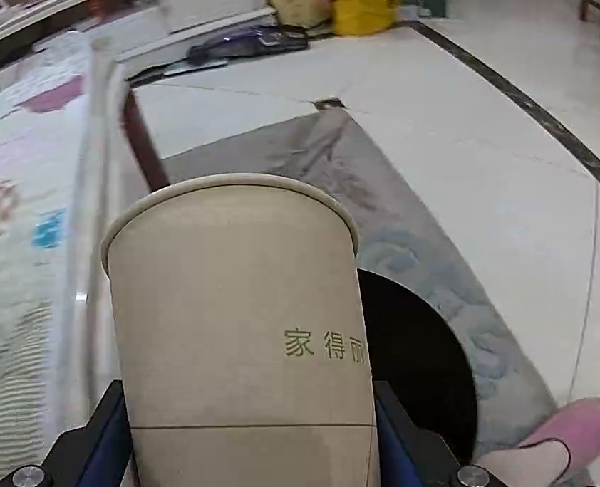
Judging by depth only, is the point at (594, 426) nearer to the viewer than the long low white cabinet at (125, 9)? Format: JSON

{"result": true}

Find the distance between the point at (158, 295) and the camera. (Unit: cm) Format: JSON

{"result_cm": 9.4}

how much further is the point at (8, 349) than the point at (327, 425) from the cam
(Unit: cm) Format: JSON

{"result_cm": 9.9}

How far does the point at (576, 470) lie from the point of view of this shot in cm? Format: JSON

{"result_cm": 47.6}

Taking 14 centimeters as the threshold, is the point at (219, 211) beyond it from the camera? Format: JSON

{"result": false}

